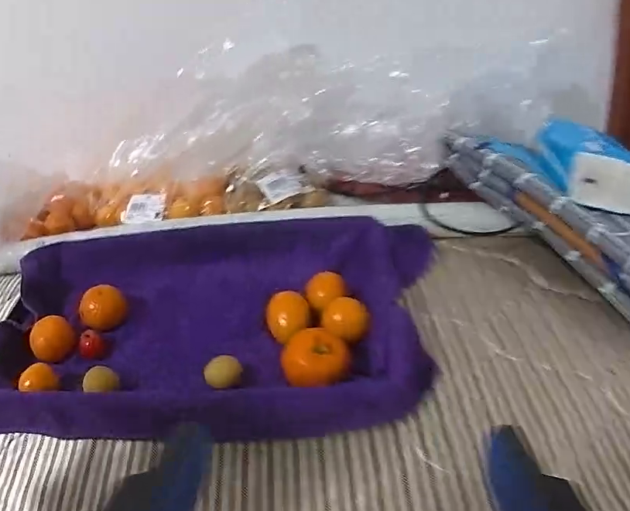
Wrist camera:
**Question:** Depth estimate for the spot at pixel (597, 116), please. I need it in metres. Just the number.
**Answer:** 0.595

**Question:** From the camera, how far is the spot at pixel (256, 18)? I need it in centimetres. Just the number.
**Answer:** 52.0

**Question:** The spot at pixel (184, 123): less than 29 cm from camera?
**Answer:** No.

